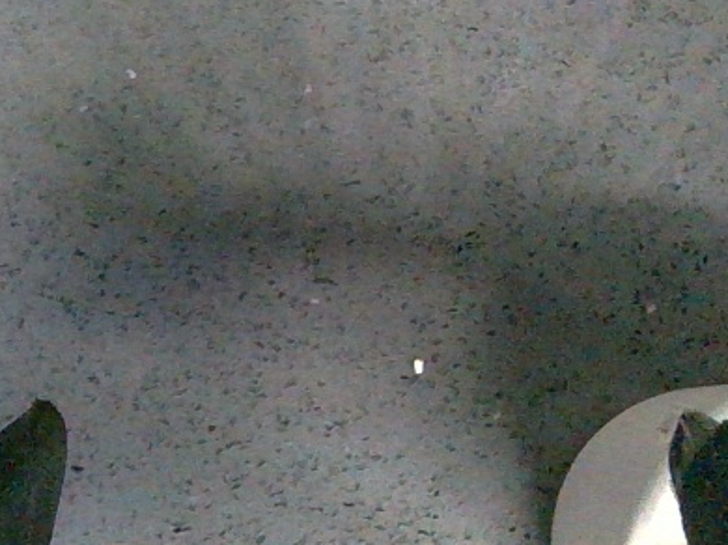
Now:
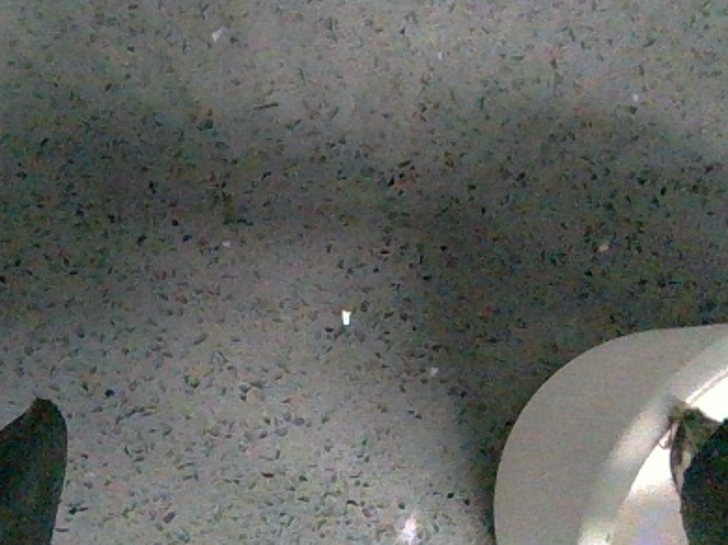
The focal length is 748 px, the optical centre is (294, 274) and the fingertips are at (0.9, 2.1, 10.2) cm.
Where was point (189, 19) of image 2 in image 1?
[285, 110]
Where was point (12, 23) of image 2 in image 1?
[138, 113]
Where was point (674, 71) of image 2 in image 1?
[713, 154]
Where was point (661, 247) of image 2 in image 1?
[705, 309]
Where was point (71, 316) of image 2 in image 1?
[181, 360]
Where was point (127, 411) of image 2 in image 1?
[227, 444]
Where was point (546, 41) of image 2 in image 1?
[596, 128]
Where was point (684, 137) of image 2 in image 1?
[724, 211]
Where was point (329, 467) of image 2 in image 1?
[402, 499]
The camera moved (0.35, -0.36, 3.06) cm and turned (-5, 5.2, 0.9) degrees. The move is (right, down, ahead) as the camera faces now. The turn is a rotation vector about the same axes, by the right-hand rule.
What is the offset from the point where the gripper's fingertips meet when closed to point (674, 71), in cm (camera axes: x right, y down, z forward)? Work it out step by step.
In image 1: (713, 154)
Lens distortion: small
With the camera's turn undone = (713, 154) rotated by (5, -5.2, -0.9) degrees = (632, 87)
Shift in x = 632 - 674 = -42 px
Pixels from centre = 632 - 294 = 338 px
Depth = (focal length · move right - pixels from centre · move ahead) / shift = (748 · 0.35 - 338 · 3.06) / (-42) = (261.8 - 1034.28) / (-42) = -772.48 / (-42) = 18.4 cm
Right of the camera = (x - centre x) · depth / focal length = (674 - 294) · 18.4 / 748 = 9.3 cm
Down from the camera = (y - centre y) · depth / focal length = (71 - 274) · 18.4 / 748 = -5.0 cm
From the fingertips = (right, down, depth) - fingertips = (9.3, -5.0, 18.4) - (0.9, 2.1, 10.2) = (8.4, -7.1, 8.2) cm
Would the fingertips close on that exact spot? no
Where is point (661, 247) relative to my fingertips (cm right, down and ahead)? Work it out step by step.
In image 1: (705, 309)
Lens distortion: small
With the camera's turn undone = (705, 309) rotated by (5, -5.2, -0.9) degrees = (621, 238)
Shift in x = 621 - 661 = -40 px
Pixels from centre = 621 - 294 = 327 px
Depth = (focal length · move right - pixels from centre · move ahead) / shift = (748 · 0.35 - 327 · 3.06) / (-40) = (261.8 - 1000.62) / (-40) = -738.82 / (-40) = 18.5 cm
Right of the camera = (x - centre x) · depth / focal length = (661 - 294) · 18.5 / 748 = 9.1 cm
Down from the camera = (y - centre y) · depth / focal length = (247 - 274) · 18.5 / 748 = -0.7 cm
From the fingertips = (right, down, depth) - fingertips = (9.1, -0.7, 18.5) - (0.9, 2.1, 10.2) = (8.2, -2.8, 8.3) cm
Would the fingertips close on that exact spot? no
